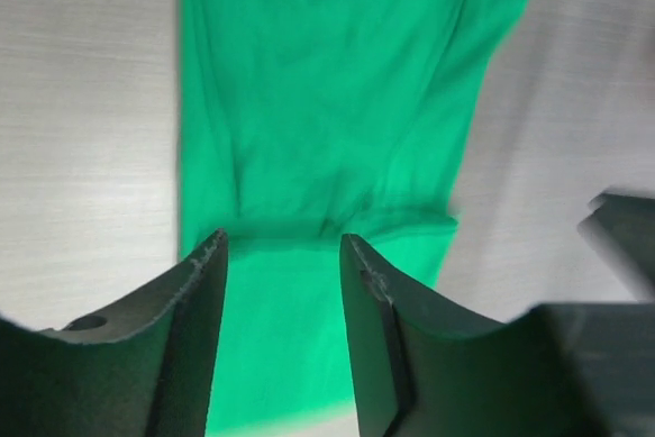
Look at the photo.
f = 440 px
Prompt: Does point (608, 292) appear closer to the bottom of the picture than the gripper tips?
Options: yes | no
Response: yes

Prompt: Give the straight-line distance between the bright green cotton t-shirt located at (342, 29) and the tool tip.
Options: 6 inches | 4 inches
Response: 6 inches

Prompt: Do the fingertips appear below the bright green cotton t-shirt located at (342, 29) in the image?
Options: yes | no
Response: yes

